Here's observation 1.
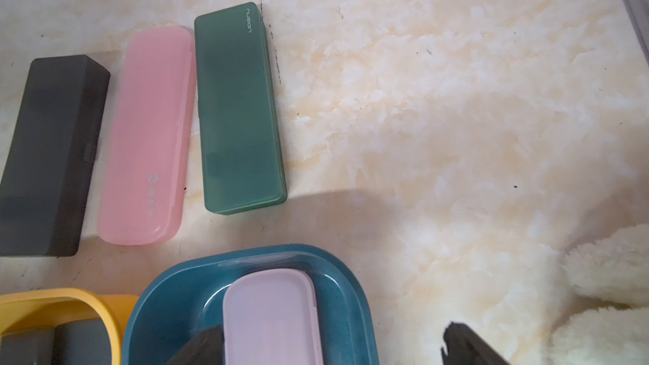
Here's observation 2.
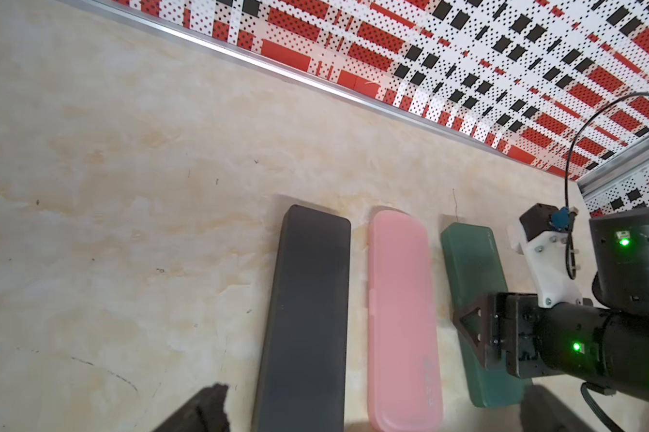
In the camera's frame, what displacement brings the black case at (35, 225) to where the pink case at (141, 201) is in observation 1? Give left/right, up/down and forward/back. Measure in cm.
9.9 cm right, 2.2 cm up and 0.4 cm forward.
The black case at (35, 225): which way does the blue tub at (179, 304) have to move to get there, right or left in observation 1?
Left.
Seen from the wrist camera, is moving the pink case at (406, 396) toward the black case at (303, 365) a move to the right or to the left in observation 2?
Left.
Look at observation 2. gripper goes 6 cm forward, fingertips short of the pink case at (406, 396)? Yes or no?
Yes.
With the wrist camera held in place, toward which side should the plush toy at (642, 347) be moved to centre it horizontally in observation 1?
Left.
